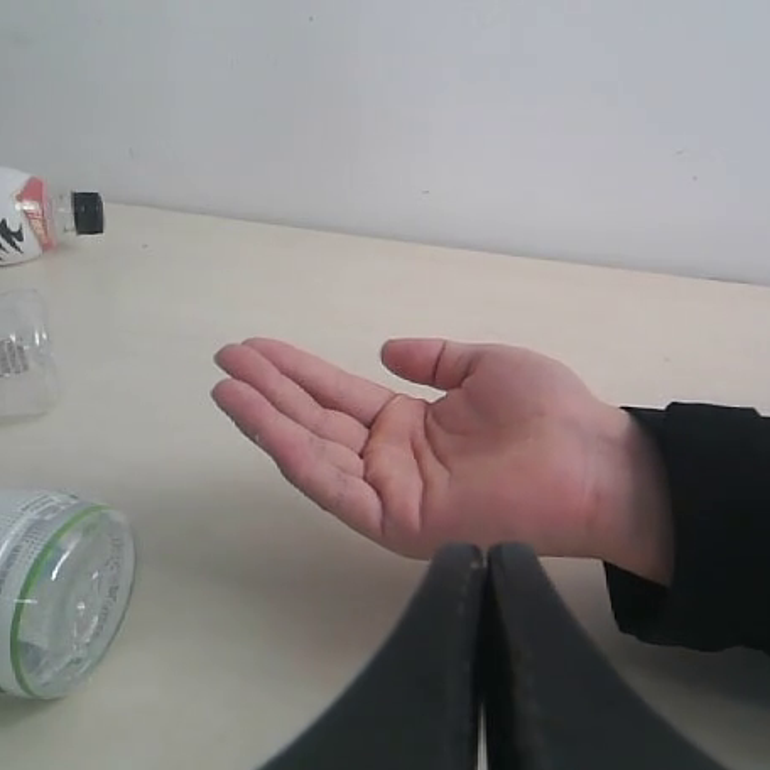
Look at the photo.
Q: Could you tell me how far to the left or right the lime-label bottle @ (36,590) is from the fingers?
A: Close to 14.2 cm left.
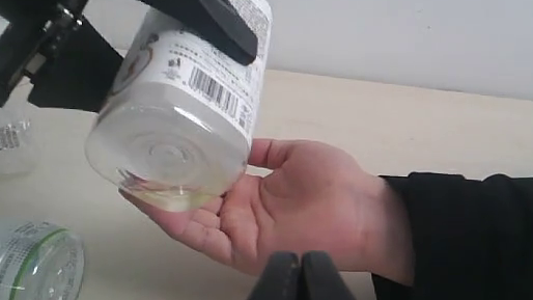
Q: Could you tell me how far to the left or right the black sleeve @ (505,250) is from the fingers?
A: Close to 10.6 cm right.
